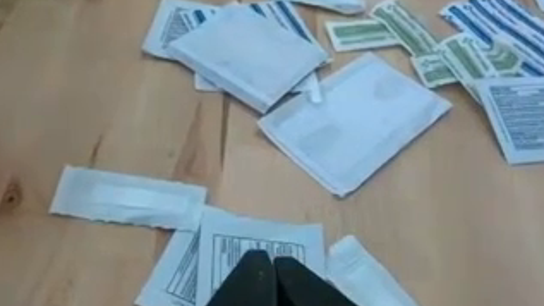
If air were blown at the plain narrow oblong packet near (98, 195) from the photo's middle outward, which way would the plain narrow oblong packet near (98, 195) be pushed, right or left?
A: left B: right
-> A
If each half of the frame held a separate inventory, which half's inventory, left or right, would contain the plain narrow oblong packet near (98, 195)?
A: right B: left
-> B
